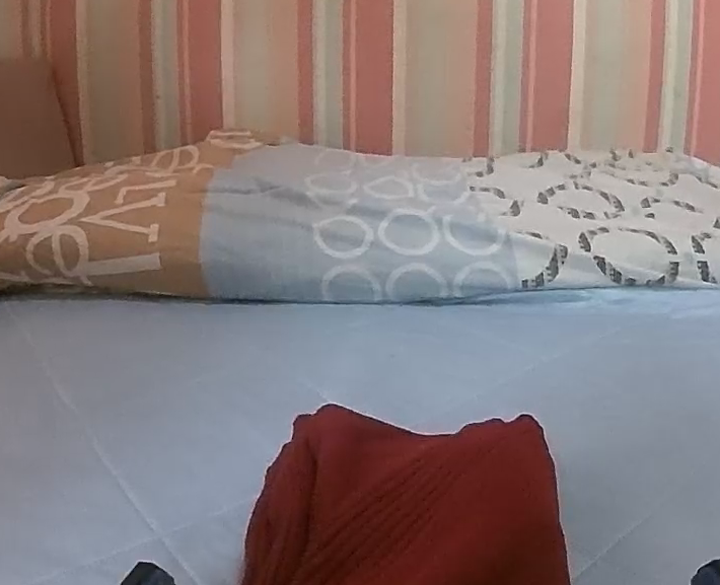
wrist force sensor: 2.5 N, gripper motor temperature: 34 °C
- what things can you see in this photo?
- there's a folded red cloth, a pale bed surface, a long patterned pillow or bolster, a striped backdrop and dark gripper tips at the bottom edge.
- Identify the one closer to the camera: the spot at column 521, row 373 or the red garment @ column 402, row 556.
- The red garment @ column 402, row 556.
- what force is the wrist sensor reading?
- the wrist force sensor reads 2.5 N.
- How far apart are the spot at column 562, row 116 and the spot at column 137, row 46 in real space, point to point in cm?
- About 135.8 cm.
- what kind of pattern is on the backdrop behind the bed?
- it has vertical stripes in reddish, beige and pale greenish tones.
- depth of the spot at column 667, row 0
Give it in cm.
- About 161.0 cm.
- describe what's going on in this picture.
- a folded red knit-looking cloth sits on a pale bed-like surface in front of a long printed pillow or bolster, with the tips of a gripper just peeking in at the bottom.
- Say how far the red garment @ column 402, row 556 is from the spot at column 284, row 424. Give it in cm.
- About 28.7 cm.
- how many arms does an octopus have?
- an octopus has eight arms.
